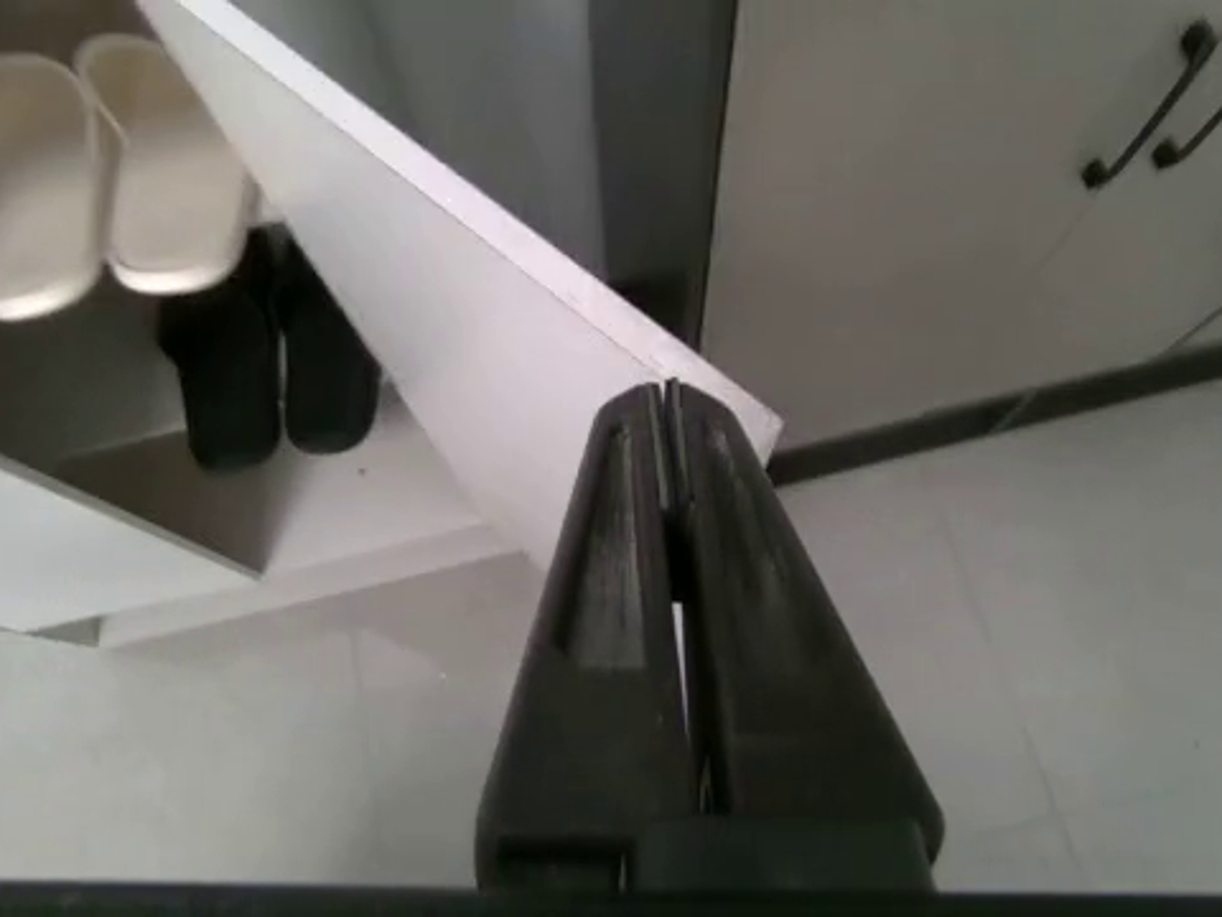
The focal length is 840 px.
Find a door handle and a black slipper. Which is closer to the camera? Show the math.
Door handle: pixel (1172, 156), depth: about 54.9 cm
Black slipper: pixel (215, 329), depth: about 72.7 cm
Comparison: 54.9 < 72.7
Closer to the camera: door handle
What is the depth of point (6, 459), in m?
0.568
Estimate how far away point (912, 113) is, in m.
0.456
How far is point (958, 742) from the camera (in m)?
1.009
